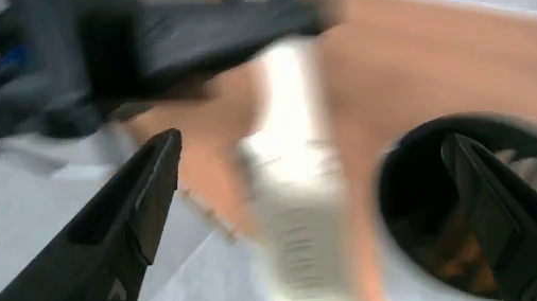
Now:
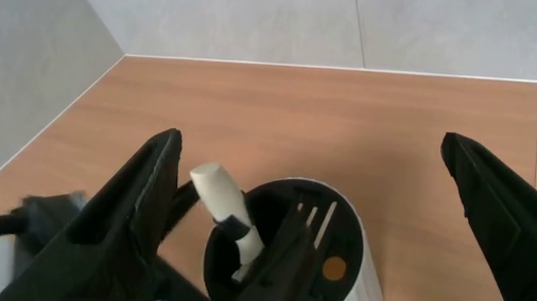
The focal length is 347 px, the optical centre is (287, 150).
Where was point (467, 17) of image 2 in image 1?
out of view
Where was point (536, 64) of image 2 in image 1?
out of view
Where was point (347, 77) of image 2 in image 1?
[500, 20]
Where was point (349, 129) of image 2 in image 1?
[499, 81]
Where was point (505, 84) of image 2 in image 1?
out of view
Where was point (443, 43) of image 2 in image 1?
out of view
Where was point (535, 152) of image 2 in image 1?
out of view
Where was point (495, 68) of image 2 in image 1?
out of view
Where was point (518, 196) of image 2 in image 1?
on the gripper
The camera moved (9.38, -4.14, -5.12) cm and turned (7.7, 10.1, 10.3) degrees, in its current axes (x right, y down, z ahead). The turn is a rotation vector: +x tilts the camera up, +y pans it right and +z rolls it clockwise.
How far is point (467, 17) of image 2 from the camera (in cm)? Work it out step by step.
Match in image 1: out of view, so can't triangulate
Depth by eye ≈ 54.2 cm
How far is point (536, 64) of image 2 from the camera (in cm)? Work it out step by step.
Match in image 1: out of view, so can't triangulate
Depth by eye ≈ 55.1 cm
